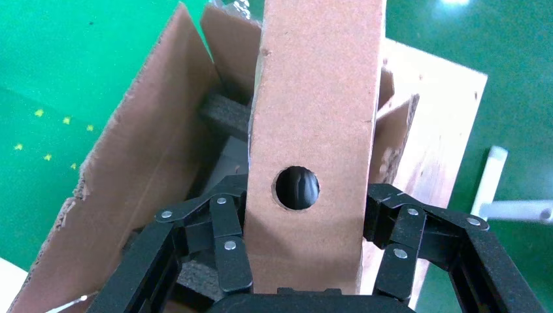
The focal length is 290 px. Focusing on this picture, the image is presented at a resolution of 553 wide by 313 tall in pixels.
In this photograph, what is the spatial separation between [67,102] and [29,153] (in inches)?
4.68

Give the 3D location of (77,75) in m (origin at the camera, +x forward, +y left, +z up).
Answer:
(0.545, 0.381, 0.155)

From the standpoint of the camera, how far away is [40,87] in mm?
546

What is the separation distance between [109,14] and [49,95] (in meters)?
0.195

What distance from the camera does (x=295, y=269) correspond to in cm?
11.9

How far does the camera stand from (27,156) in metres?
0.533

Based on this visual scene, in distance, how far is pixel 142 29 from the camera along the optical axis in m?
0.552

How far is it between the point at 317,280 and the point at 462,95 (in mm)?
568

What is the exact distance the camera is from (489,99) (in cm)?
54.9

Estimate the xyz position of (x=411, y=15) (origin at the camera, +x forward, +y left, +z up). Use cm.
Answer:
(56.9, -27.1, 28.4)

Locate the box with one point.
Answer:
[313, 110]

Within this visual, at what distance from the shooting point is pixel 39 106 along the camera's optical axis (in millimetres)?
542

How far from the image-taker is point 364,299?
0.070m

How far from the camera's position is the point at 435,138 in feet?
1.741

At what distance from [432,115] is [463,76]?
10.0cm
